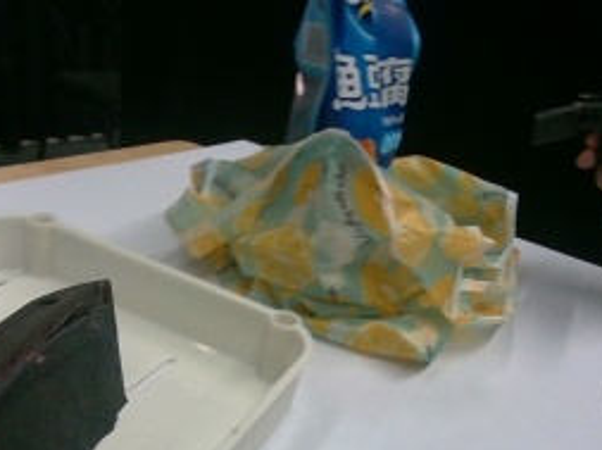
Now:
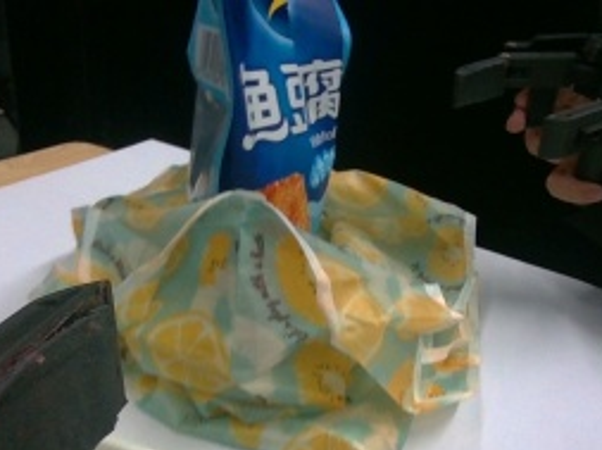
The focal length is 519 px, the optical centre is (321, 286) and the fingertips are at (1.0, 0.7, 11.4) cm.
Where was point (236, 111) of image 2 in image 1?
[330, 81]
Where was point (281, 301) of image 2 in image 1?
[355, 212]
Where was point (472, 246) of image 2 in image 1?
[513, 219]
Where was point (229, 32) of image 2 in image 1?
[330, 23]
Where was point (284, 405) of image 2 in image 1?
[349, 304]
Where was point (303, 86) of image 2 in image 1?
[379, 76]
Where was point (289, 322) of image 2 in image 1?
[359, 227]
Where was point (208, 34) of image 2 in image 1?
[313, 28]
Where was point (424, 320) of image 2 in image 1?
[463, 240]
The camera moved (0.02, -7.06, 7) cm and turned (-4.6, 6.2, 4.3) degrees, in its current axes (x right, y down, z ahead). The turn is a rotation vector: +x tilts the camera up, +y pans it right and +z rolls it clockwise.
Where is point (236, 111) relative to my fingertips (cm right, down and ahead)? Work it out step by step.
Match in image 1: (330, 81)
Lens distortion: small
Corrected for the turn = (330, 81) rotated by (4.6, -6.2, -4.3) degrees = (255, 32)
Disparity in y = 32 - 111 = -79 px
Pixels from centre = 32 - 286 = -254 px
Depth = (focal length * move down - pixels from centre * move ahead) / disparity = (519 * (-7.06) - (-254) * 7) / (-79) = (-3664.14 - (-1778)) / (-79) = -1886.14 / (-79) = 23.9 cm
Right of the camera = (x - centre x) * depth / focal length = (236 - 321) * 23.9 / 519 = -3.9 cm
Down from the camera = (y - centre y) * depth / focal length = (111 - 286) * 23.9 / 519 = -8.1 cm
Offset = (right, down, depth) - fingertips = (-3.9, -8.1, 23.9) - (1.0, 0.7, 11.4) = (-4.9, -8.8, 12.5) cm
If I closed now, would that point be between the fingertips? no
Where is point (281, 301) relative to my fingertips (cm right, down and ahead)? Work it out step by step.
Match in image 1: (355, 212)
Lens distortion: small
Corrected for the turn = (355, 212) rotated by (4.6, -6.2, -4.3) degrees = (292, 169)
Disparity in y = 169 - 301 = -132 px
Pixels from centre = 169 - 286 = -117 px
Depth = (focal length * move down - pixels from centre * move ahead) / disparity = (519 * (-7.06) - (-117) * 7) / (-132) = (-3664.14 - (-819)) / (-132) = -2845.14 / (-132) = 21.6 cm
Right of the camera = (x - centre x) * depth / focal length = (281 - 321) * 21.6 / 519 = -1.7 cm
Down from the camera = (y - centre y) * depth / focal length = (301 - 286) * 21.6 / 519 = 0.6 cm
Offset = (right, down, depth) - fingertips = (-1.7, 0.6, 21.6) - (1.0, 0.7, 11.4) = (-2.7, -0.1, 10.2) cm
If I closed now, would that point be between the fingertips? no
